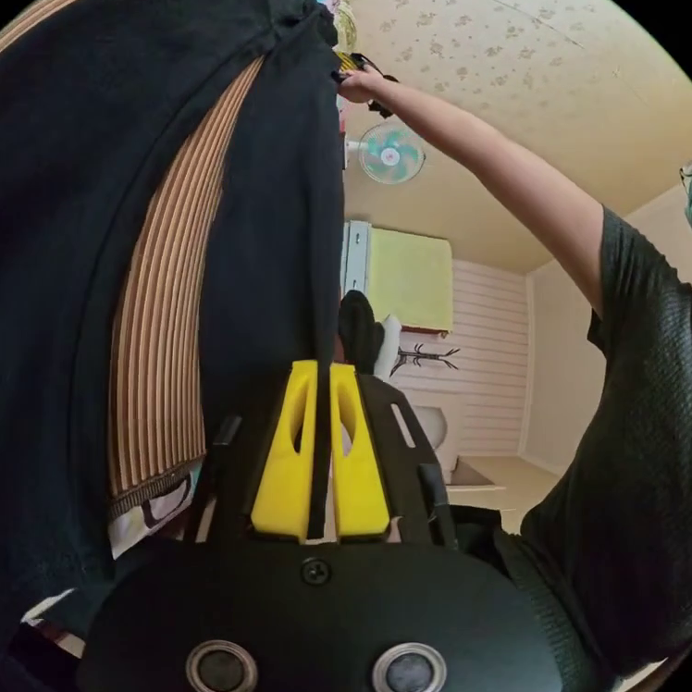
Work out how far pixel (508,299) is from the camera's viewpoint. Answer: 253.1 cm
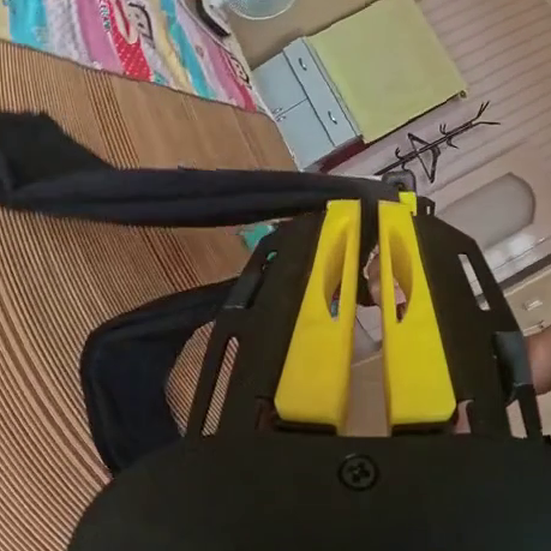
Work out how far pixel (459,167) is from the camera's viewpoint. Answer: 211.1 cm
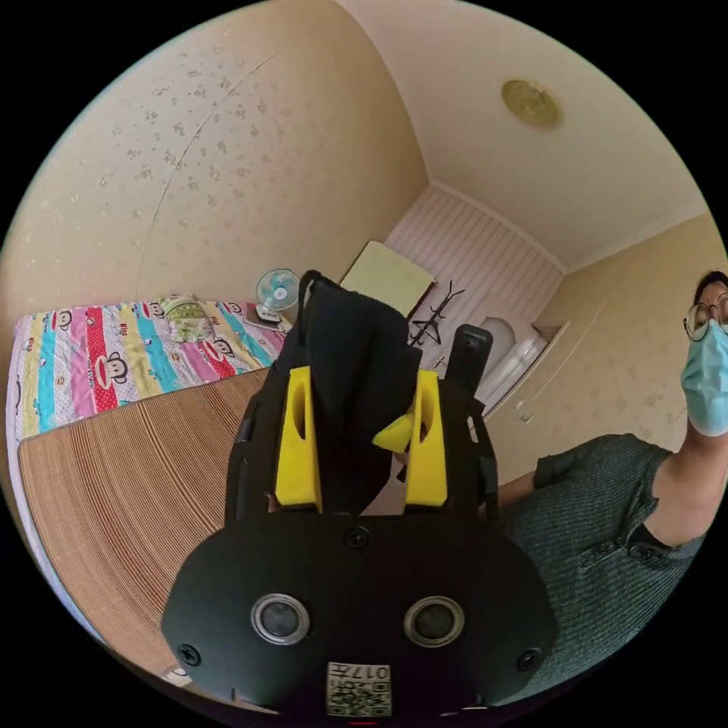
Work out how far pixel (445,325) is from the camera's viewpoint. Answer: 233.7 cm
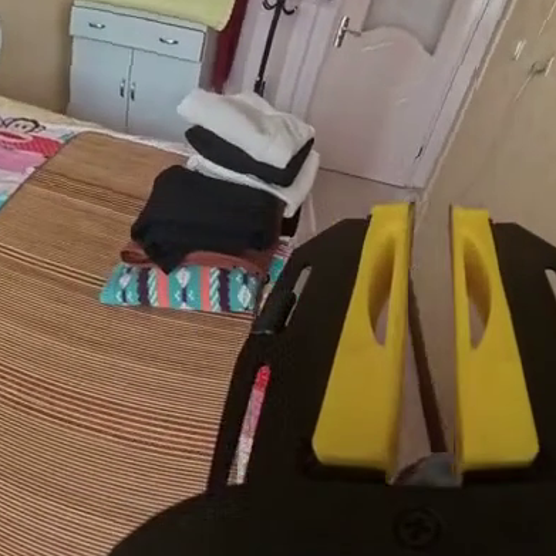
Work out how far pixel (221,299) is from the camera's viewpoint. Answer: 94.6 cm
